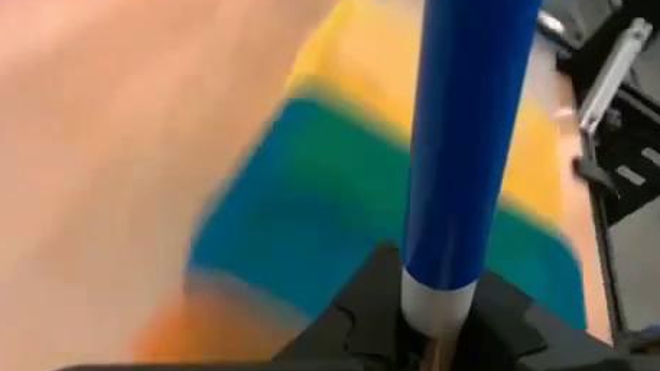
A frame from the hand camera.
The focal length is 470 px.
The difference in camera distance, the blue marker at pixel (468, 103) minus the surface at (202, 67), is -281 millimetres.
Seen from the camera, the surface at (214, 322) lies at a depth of 231 millimetres.
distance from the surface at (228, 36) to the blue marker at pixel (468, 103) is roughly 342 millimetres
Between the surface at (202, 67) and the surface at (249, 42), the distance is 54 millimetres.
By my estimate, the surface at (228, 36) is 363 millimetres from the camera.
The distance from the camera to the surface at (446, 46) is 49 millimetres.
